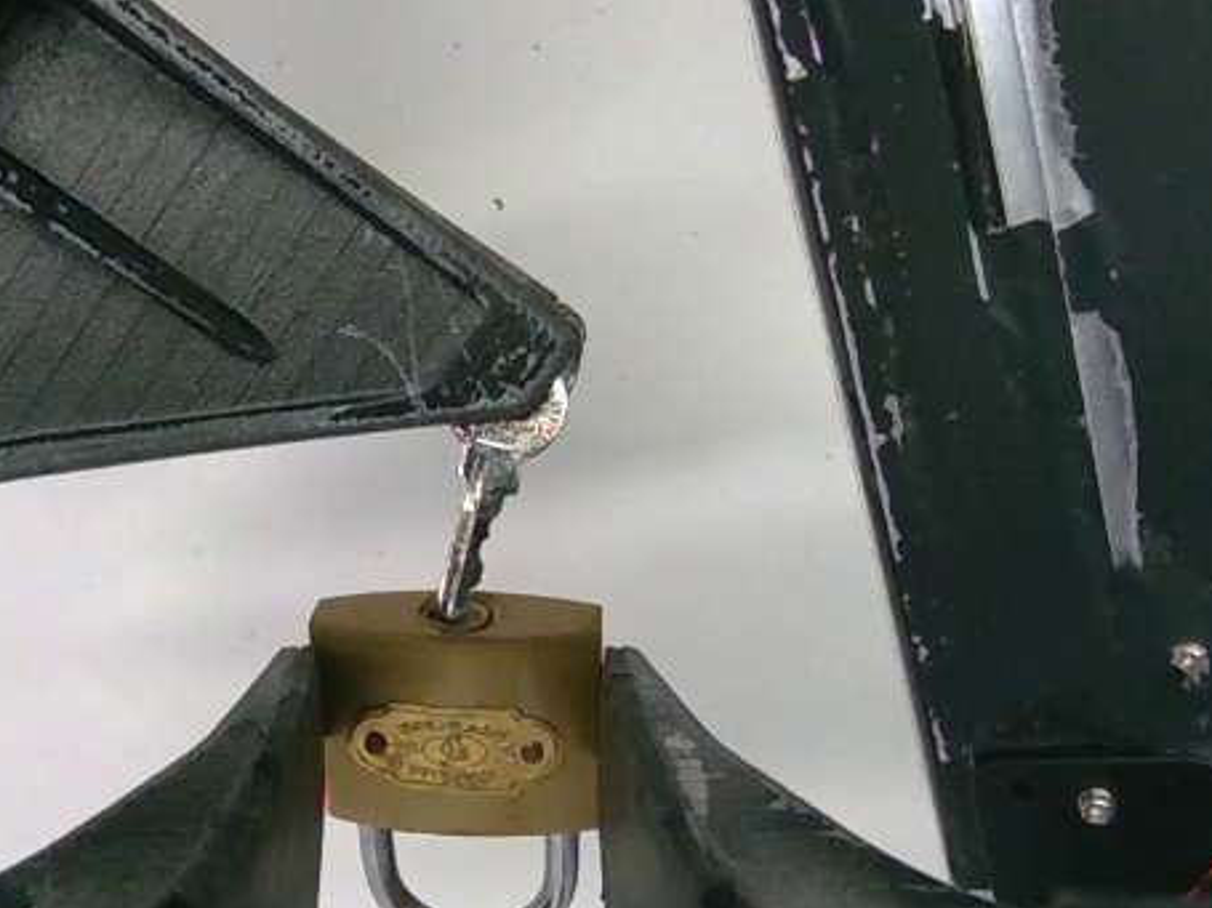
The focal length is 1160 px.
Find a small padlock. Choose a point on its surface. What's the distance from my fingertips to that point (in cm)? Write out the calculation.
Where the fingertips would meet: at (466, 656), depth ~ 14.9 cm
Small padlock: at (459, 701), depth ~ 13.9 cm
Forward = object depth - fingertip depth = 13.9 - 14.9 = -1.0 cm
Right of the fingertips ~ -0.1 cm
Down from the fingertips ~ 0.4 cm
Straight-line distance = sqrt(forward**2 + right**2 + down**2) = sqrt((-1.0)**2 + (-0.1)**2 + 0.4**2) = 1.1 cm
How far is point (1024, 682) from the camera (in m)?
0.34
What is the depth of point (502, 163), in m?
0.37
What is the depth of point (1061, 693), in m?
0.34
